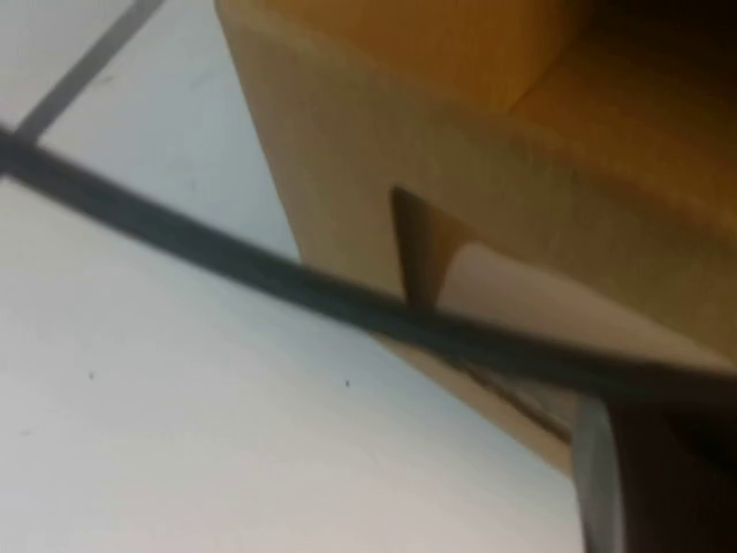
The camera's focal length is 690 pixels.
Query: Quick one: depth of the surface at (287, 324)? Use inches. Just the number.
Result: 18.1
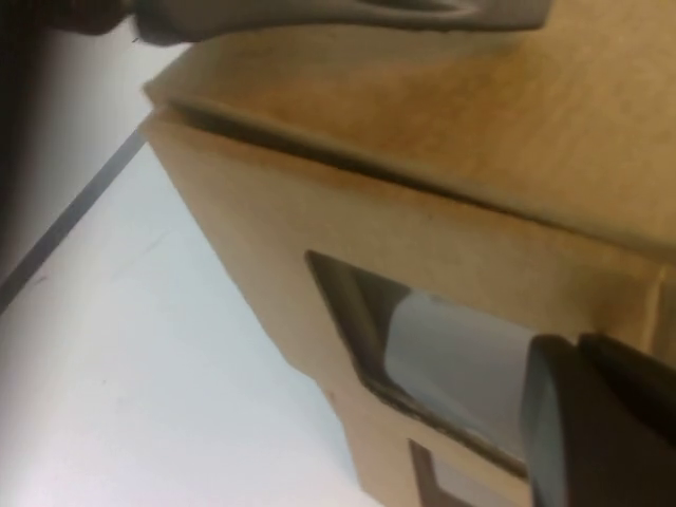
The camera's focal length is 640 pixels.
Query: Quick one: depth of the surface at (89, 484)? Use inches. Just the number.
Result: 17.8
